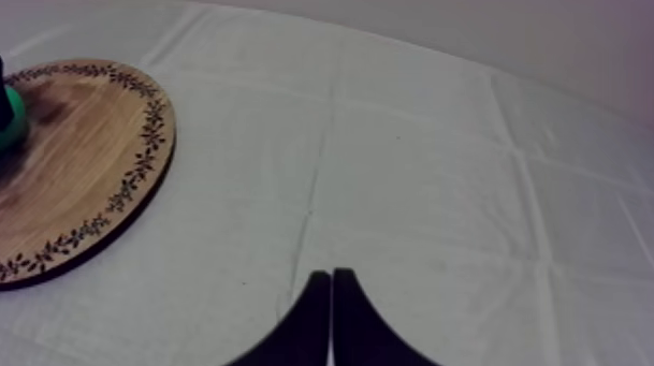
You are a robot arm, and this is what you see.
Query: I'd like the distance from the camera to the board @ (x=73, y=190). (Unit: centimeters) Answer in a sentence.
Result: Its depth is about 30.5 cm.
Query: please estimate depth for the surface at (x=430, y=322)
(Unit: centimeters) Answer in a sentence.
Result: It's about 29.2 cm away.
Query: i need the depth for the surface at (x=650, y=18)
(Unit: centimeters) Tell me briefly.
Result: About 50.5 cm from the camera.
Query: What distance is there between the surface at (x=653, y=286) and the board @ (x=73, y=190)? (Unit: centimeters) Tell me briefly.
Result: Around 59.0 cm, point to point.
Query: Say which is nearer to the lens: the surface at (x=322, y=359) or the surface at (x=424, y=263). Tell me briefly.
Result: the surface at (x=322, y=359)
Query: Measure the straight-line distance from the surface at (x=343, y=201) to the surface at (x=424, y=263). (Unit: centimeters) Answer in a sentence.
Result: It's about 8.8 cm.
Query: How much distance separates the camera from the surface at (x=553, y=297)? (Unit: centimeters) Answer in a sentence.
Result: I'd estimate 32.3 cm.
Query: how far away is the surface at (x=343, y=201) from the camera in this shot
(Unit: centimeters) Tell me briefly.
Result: Roughly 35.9 cm.
